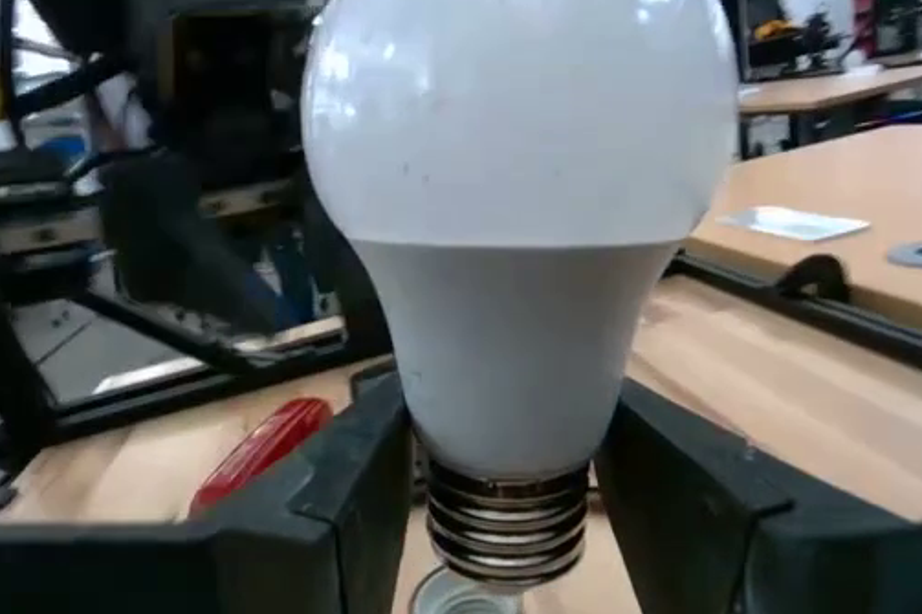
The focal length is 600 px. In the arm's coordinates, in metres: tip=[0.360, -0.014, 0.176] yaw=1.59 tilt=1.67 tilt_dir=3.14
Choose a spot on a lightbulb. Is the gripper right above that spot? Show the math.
Lightbulb: at (517, 252)
Where the gripper would land: below the image
Gap right in the image ~ 0.005 m
Gap up in the image ~ -0.036 m (as if seen from straight overhead; perspective puts the point's pixel above the landing spot)
Image right, in the arm's axes = (cos(yaw), sin(yaw)) = (cos(1.59), sin(1.59)) = (-0.019, 1.000)
Image up, in the arm's axes = (-sin(yaw), cos(yaw)) = (-1.000, -0.019)
Move = gap right * image right + gap up * image up = 0.005 * (-0.019, 1.000) + (-0.036) * (-1.000, -0.019) = (0.036, 0.006) m
Goal = tip + move = (0.360, -0.014) + (0.036, 0.006) = (0.396, -0.008) m
Length of the move = sqrt(0.036**2 + 0.006**2) = 0.036 m
Lined up (within 0.02 m)? 0.036 >= 0.02, so no
